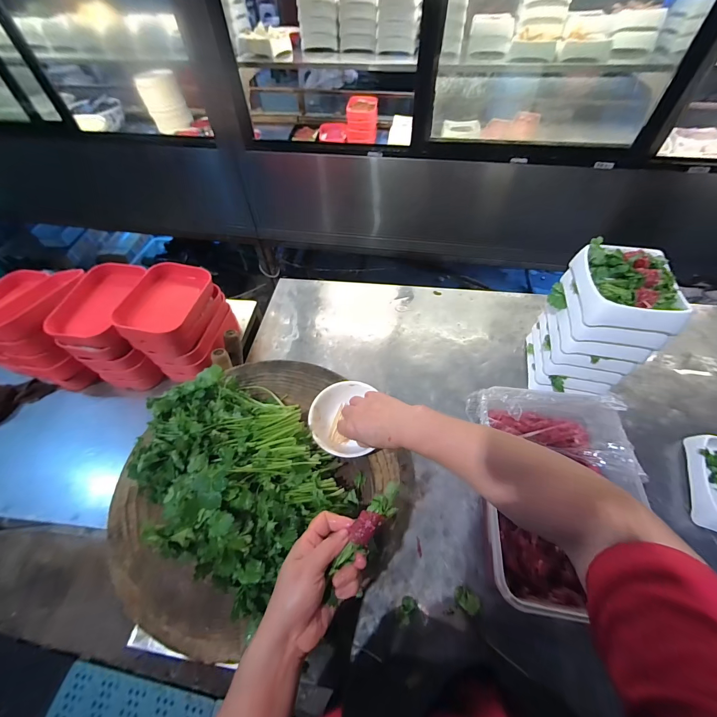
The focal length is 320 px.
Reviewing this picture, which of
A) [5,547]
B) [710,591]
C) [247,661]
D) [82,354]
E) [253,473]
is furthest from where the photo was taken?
[5,547]

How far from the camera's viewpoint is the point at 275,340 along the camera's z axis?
0.772 metres

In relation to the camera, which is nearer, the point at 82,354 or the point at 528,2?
the point at 82,354

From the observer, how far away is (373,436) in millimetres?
409

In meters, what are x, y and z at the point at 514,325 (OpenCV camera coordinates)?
(0.374, -0.078, 0.761)

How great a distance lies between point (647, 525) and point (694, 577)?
0.046 m

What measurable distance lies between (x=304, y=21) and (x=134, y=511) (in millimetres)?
1452

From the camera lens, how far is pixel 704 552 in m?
0.500

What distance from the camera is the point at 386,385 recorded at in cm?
67.8

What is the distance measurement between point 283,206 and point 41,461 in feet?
3.995

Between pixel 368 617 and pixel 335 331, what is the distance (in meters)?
0.554

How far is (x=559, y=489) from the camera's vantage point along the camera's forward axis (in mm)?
281

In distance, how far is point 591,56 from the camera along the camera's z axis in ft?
2.814

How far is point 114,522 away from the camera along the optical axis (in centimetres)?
43.5

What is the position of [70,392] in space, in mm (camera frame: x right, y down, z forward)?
(-636, 76, 703)

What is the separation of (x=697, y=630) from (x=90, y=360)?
2.830 feet

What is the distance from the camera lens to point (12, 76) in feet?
3.620

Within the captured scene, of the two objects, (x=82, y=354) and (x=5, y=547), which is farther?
(x=5, y=547)

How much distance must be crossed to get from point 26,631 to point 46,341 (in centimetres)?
116.7

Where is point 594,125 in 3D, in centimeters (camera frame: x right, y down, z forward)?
(95.8, -94.7, 129.1)

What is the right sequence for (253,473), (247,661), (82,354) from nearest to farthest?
(247,661) → (253,473) → (82,354)

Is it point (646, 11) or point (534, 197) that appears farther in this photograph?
point (534, 197)

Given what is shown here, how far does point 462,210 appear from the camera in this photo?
1666mm
